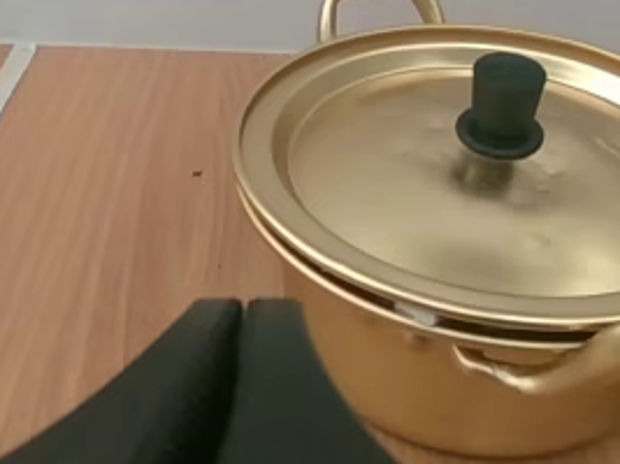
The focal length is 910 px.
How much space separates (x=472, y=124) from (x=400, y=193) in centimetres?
3.7

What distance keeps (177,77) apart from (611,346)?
309mm

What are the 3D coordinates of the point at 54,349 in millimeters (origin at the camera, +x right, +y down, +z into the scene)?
(-85, 38, 313)

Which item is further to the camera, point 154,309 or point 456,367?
point 154,309

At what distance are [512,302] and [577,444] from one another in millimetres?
76

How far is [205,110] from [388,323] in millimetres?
232

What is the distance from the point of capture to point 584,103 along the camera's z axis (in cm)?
31.7

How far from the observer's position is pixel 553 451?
0.278m

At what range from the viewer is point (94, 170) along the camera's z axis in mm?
396

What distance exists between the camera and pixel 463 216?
10.12 inches

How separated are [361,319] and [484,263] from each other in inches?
1.42

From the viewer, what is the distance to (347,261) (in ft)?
0.794

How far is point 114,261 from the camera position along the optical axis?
0.350 m

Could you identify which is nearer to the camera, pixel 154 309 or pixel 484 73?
pixel 484 73

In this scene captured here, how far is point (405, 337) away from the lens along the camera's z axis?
0.242 meters

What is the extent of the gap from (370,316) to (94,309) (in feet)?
0.427

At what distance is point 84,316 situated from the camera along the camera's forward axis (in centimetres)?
32.6

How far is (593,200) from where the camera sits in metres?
0.265

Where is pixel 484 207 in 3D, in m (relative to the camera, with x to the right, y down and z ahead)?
(0.050, -0.007, 0.259)

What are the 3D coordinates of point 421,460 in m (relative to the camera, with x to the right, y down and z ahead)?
(0.034, 0.068, 0.281)
